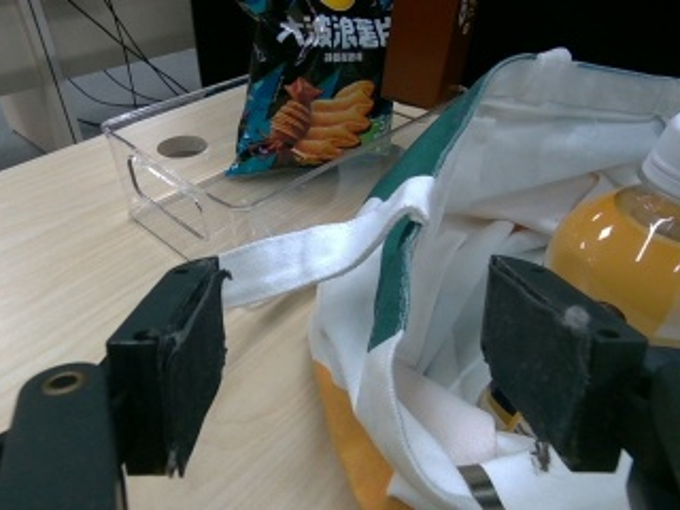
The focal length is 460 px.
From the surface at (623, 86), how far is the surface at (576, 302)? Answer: 27.9 cm.
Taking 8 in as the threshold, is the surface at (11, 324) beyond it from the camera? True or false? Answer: True.
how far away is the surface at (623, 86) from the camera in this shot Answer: 29.6 cm.
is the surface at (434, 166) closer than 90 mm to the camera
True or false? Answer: False.
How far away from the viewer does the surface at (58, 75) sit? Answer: 139.3 cm.
